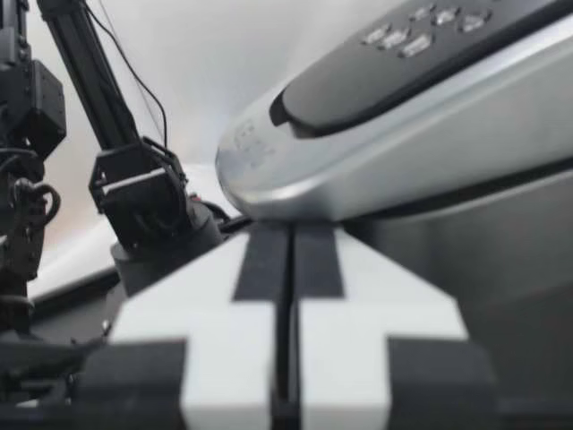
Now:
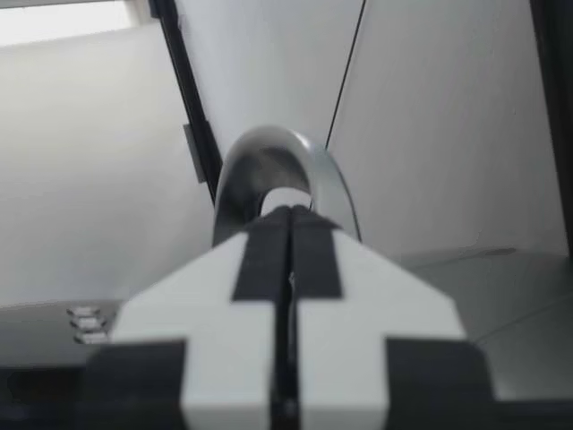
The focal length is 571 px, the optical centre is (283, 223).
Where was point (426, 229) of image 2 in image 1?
out of view
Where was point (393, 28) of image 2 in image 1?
out of view
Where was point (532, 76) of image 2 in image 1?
out of view
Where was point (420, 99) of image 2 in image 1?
out of view
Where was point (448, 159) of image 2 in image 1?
out of view
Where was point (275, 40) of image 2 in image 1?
out of view
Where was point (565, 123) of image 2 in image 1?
out of view
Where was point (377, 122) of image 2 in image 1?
out of view
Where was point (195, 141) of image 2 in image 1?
out of view
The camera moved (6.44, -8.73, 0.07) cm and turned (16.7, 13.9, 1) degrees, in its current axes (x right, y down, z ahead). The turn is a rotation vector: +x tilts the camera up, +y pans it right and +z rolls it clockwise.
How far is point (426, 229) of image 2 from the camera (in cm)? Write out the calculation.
In image 1: out of view, so can't triangulate
Depth by eye ≈ 41.1 cm
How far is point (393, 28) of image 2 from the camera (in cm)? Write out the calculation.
In image 1: out of view, so can't triangulate
Depth by eye ≈ 37.0 cm
